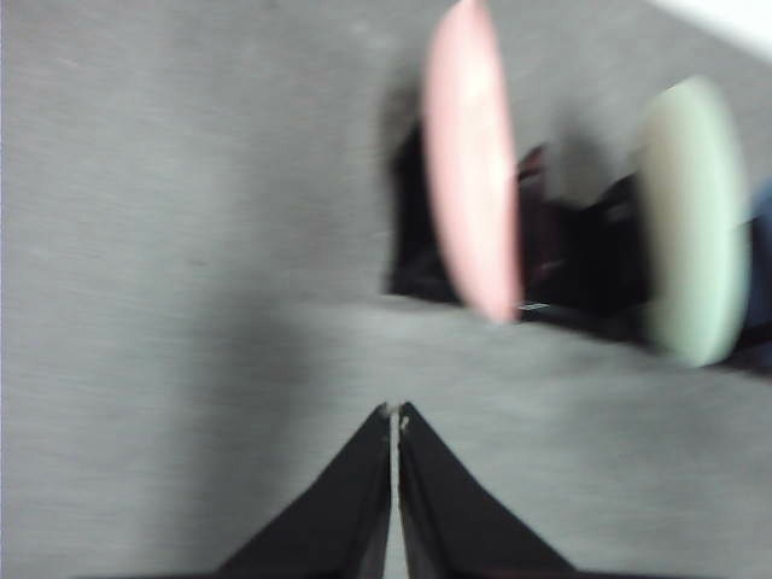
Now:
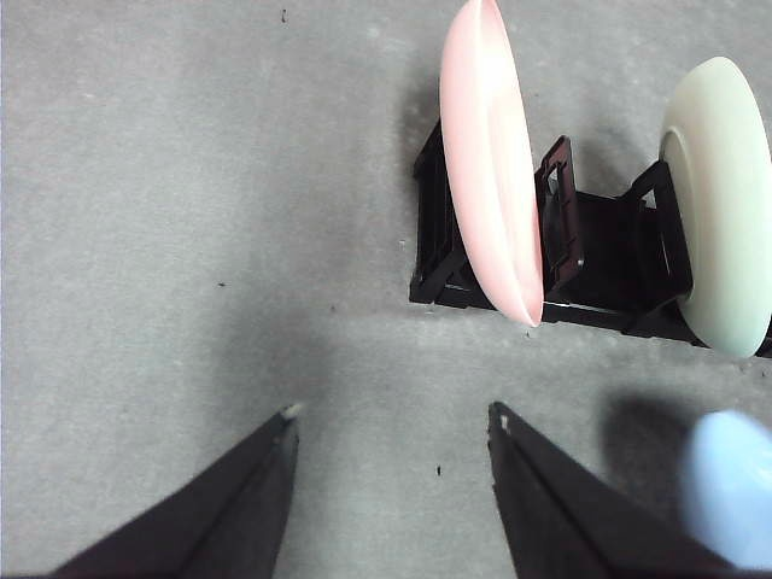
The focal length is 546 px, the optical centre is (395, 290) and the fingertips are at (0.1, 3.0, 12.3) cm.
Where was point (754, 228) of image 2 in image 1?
[711, 243]
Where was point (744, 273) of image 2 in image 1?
[700, 285]
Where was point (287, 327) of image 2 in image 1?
[259, 310]
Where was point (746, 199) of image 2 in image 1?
[706, 215]
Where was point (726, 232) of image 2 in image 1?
[685, 245]
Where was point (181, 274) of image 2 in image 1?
[157, 250]
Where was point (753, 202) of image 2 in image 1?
[712, 218]
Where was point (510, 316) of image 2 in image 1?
[483, 314]
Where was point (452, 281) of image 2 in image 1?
[426, 275]
